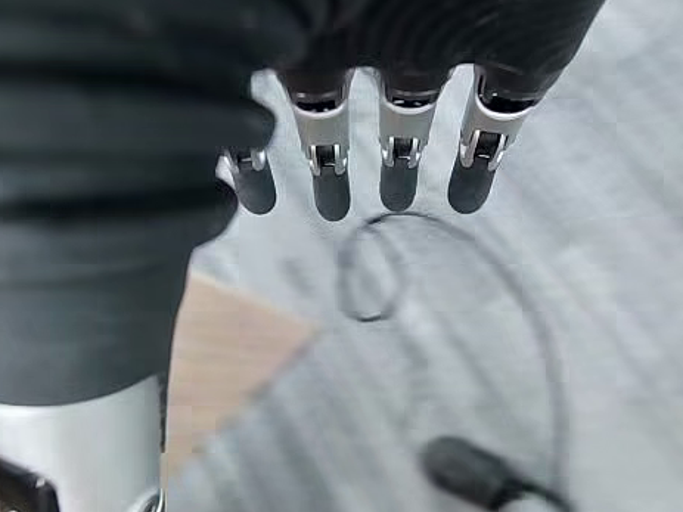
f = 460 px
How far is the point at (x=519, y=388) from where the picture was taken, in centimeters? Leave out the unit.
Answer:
56.7
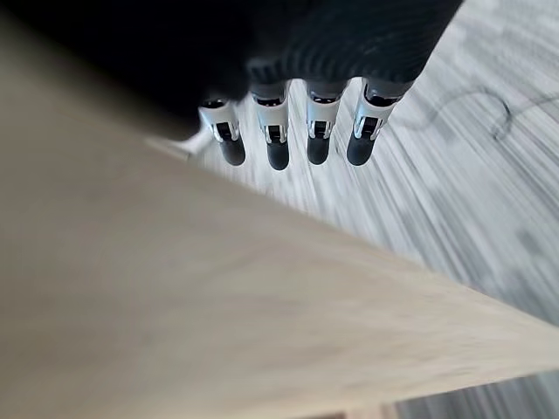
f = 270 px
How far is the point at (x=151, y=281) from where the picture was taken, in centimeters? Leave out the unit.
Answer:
11.9
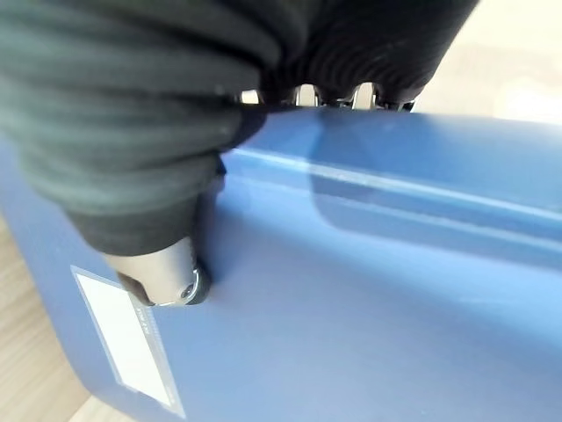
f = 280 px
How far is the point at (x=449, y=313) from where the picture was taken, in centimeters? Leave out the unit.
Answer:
7.6
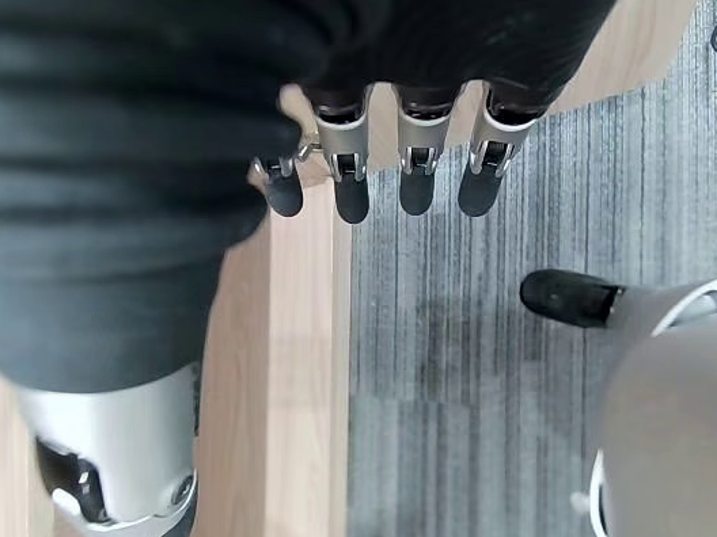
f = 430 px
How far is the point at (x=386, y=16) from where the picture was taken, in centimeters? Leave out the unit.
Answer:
6.6
